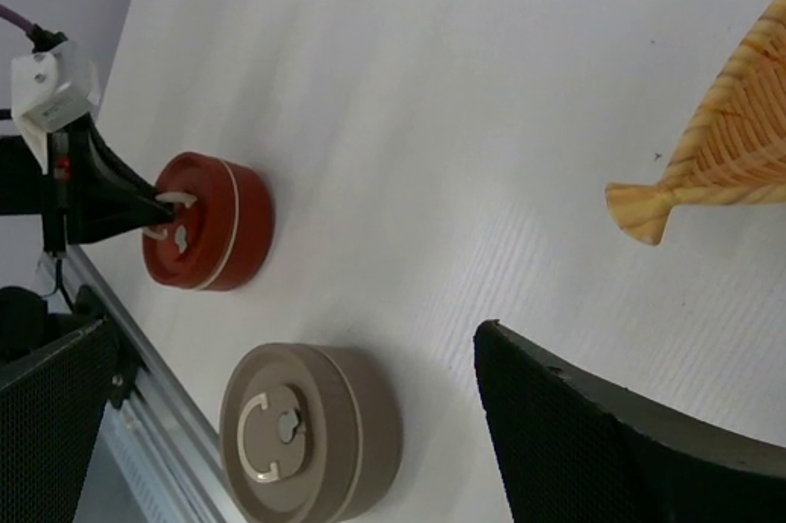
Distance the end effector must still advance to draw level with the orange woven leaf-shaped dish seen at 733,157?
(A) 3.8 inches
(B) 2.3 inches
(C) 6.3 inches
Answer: (A) 3.8 inches
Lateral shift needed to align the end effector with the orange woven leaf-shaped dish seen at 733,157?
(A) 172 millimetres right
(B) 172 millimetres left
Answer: (A) 172 millimetres right
